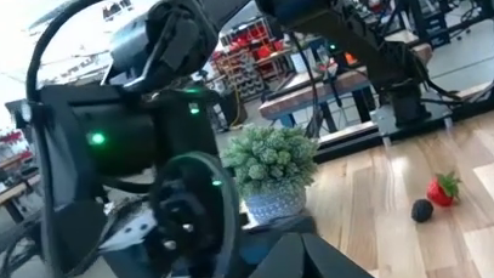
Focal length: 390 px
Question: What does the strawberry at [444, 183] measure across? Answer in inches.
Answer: 1.3

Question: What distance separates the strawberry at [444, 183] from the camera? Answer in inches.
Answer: 17.6

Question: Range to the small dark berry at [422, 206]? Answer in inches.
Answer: 17.4

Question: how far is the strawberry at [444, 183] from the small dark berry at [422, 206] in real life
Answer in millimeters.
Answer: 38

